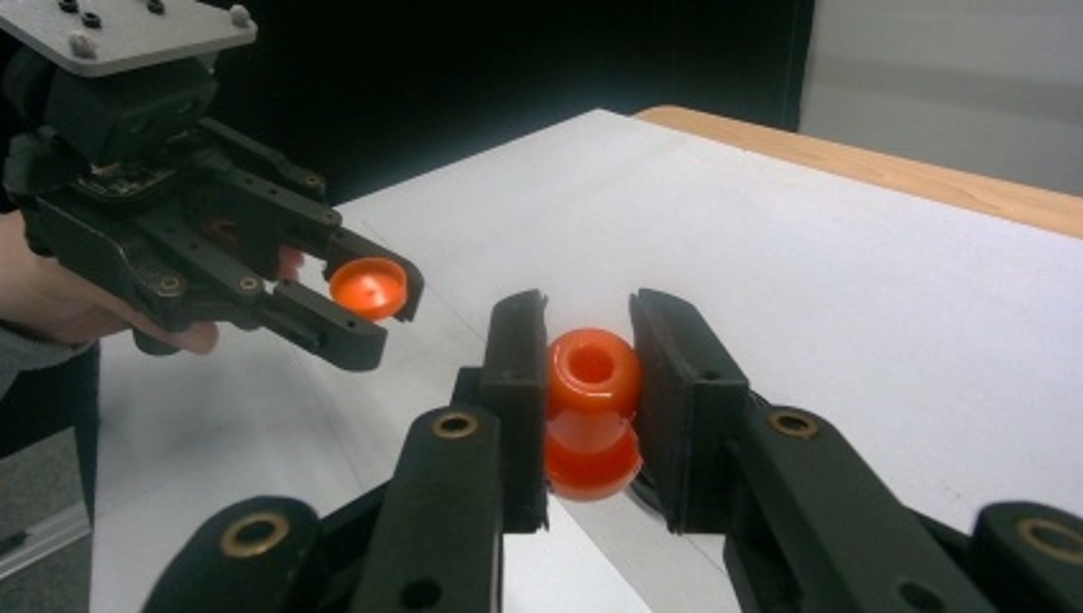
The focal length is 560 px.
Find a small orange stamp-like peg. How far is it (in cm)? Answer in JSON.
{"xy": [371, 277], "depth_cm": 20.2}
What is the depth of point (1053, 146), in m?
1.303
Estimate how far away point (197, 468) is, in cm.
26.9
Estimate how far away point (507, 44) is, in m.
0.721
